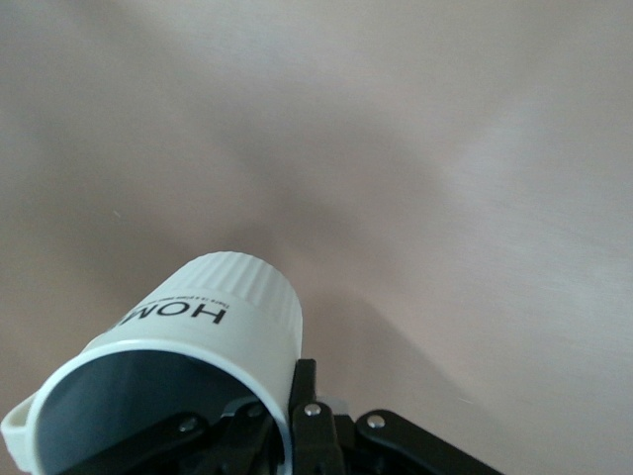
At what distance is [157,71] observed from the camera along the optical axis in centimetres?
30.0

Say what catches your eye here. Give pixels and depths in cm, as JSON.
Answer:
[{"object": "cup wall", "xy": [189, 328], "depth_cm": 11.7}]

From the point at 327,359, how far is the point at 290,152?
0.161 metres

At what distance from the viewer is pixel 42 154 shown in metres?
0.336

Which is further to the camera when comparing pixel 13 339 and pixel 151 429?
pixel 13 339

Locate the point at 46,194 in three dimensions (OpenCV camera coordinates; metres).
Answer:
(-0.244, -0.040, 0.340)

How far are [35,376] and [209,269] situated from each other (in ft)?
1.142

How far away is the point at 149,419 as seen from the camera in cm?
16.4

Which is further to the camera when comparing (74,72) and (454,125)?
(74,72)

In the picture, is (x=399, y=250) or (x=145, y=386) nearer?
(x=145, y=386)

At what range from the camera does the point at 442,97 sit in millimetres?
252

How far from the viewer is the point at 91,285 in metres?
0.343

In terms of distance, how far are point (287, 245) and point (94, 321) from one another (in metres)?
0.204

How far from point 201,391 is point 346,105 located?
20.3cm

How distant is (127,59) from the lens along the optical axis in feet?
1.003

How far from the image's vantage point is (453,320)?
0.269 meters

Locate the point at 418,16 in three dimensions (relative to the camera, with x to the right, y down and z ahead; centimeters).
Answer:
(6.5, -14.6, 24.9)

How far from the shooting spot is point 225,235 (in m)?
0.305
